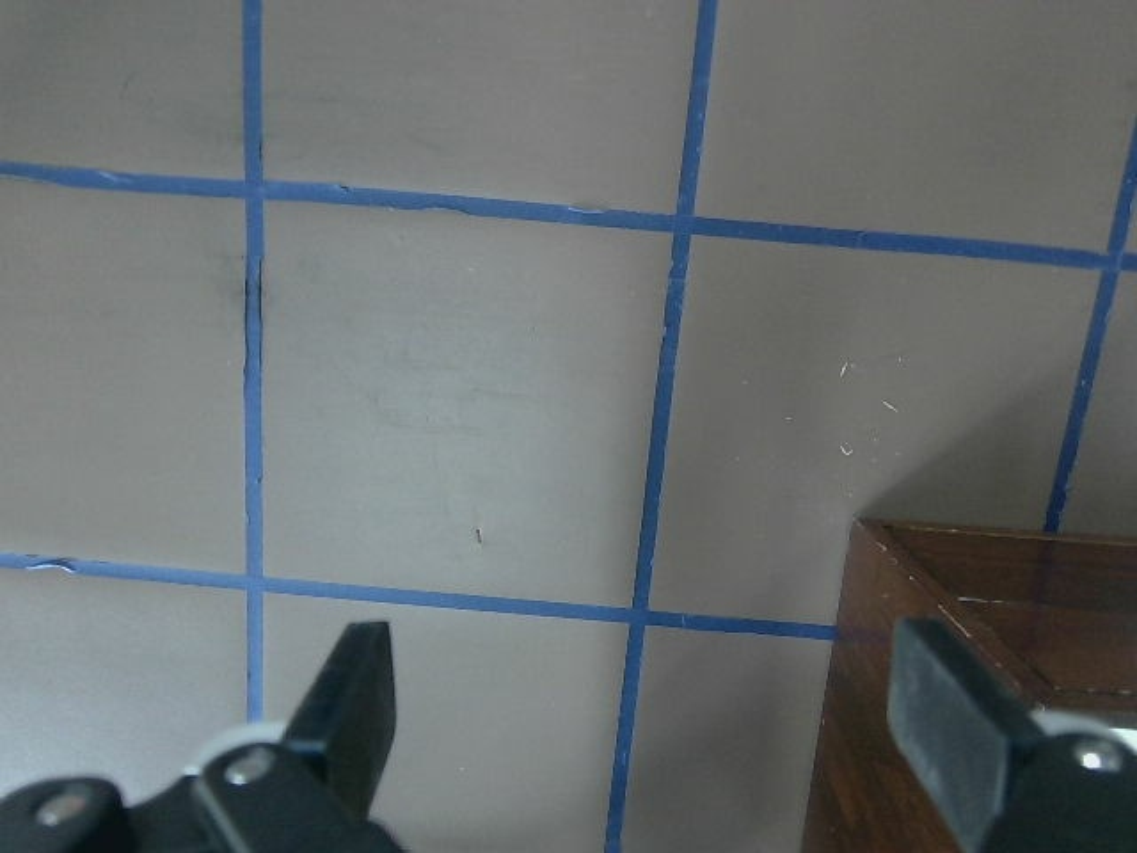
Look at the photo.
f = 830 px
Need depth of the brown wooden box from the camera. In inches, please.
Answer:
about 14.4 inches
